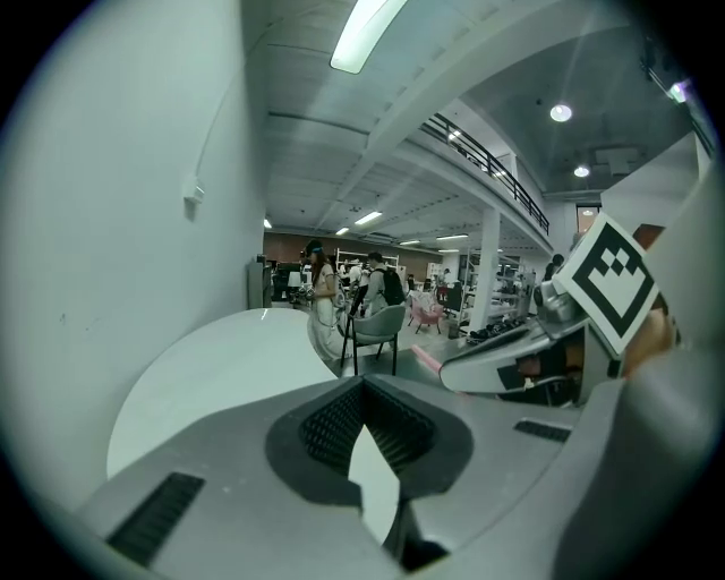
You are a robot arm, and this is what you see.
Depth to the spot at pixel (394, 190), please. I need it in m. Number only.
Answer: 3.03
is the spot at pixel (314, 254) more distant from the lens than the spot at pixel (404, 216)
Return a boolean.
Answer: False
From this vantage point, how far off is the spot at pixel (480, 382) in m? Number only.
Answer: 0.11
